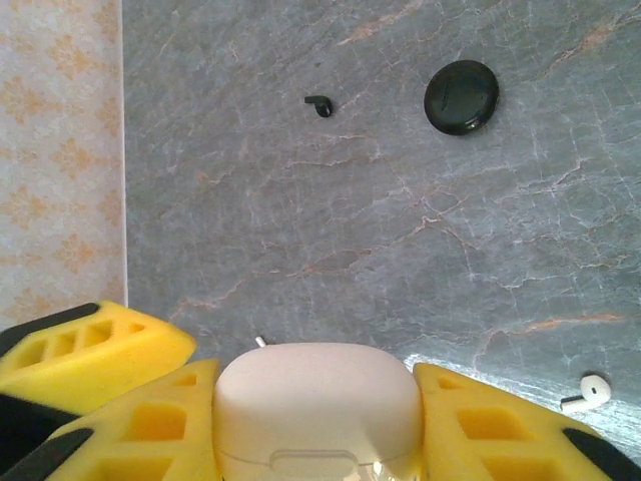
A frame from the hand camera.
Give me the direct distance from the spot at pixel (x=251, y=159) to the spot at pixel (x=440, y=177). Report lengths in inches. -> Roughly 7.8 inches.
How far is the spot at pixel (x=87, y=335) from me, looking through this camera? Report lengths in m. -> Roughly 0.135 meters.
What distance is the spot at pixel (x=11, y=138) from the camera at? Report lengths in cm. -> Roughly 51.4 centimeters.
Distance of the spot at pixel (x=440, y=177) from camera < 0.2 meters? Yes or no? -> No.
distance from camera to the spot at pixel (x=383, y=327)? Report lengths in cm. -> Roughly 32.8 centimeters.
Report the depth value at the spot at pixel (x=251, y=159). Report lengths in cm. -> Roughly 40.3 centimeters.
